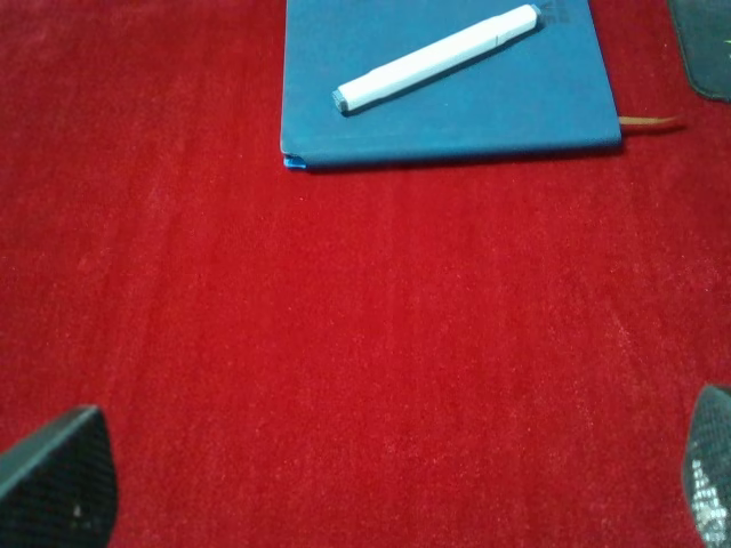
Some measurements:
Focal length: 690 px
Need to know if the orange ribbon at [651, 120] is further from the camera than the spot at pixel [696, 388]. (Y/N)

Y.

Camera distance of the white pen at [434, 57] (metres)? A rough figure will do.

0.45 m.

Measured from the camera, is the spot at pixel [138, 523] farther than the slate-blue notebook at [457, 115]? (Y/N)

N.

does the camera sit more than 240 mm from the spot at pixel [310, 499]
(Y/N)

Y.

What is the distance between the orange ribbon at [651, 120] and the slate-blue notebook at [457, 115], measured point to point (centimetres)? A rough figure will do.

12 cm.

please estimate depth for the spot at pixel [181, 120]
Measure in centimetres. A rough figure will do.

47 cm.

